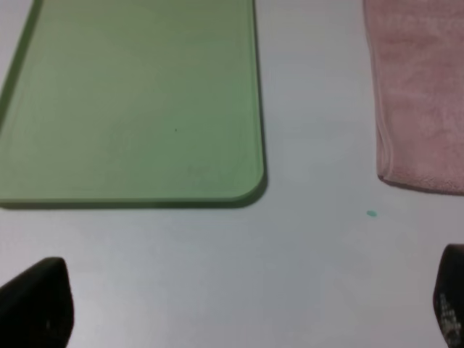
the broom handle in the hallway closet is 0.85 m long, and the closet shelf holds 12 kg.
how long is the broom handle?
the broom handle is 0.85 m long.
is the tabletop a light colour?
yes, the tabletop is a pale whitish grey.
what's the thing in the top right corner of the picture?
a pink cloth
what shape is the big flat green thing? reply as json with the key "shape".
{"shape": "rectangle with rounded corners"}
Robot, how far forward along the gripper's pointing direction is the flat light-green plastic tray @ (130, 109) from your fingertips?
The forward distance from the fingertips along the tool axis to the flat light-green plastic tray @ (130, 109) is 34.7 cm.
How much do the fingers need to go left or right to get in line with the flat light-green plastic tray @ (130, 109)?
The off-center distance of the flat light-green plastic tray @ (130, 109) from the gripper centerline is 11.1 cm left.
